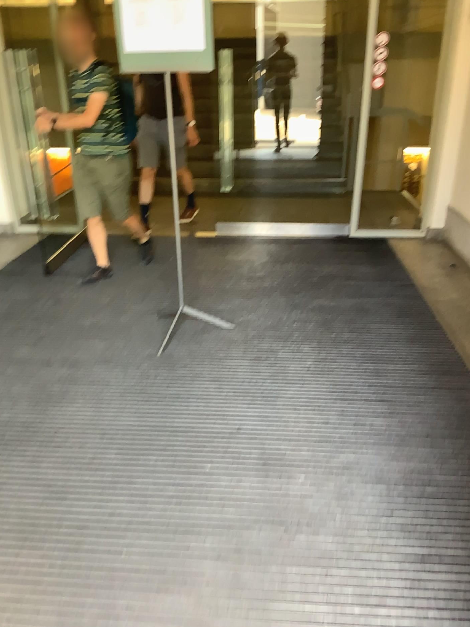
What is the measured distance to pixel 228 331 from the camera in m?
3.17

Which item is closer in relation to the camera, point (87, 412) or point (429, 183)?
point (87, 412)

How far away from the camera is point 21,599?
161 centimetres

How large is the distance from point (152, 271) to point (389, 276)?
1.77m

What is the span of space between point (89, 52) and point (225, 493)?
288cm

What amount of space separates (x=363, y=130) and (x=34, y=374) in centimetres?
341

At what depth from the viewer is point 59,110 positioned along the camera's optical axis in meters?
3.82

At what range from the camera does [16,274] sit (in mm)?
4081

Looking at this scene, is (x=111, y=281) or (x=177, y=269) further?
(x=111, y=281)

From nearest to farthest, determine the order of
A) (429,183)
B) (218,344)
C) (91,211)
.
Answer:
(218,344) → (91,211) → (429,183)

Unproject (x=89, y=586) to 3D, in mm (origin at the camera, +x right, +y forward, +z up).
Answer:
(-439, 1633, -824)

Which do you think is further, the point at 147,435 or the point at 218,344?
the point at 218,344

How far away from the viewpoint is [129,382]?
2.69 m

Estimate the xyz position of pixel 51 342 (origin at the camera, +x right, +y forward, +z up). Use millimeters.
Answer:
(-1047, 3073, -164)

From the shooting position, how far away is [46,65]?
364 centimetres

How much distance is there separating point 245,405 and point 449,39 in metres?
3.53

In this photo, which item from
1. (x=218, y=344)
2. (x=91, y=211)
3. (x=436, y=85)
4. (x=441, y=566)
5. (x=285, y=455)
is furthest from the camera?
(x=436, y=85)

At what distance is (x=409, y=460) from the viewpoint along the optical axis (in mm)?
2136

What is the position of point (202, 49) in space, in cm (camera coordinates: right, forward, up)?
(-15, 249, 123)

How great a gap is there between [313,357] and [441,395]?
0.67 meters

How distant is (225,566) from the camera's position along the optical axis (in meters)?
1.70

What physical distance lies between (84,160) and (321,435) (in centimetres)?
260

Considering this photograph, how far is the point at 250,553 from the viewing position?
1.74 meters
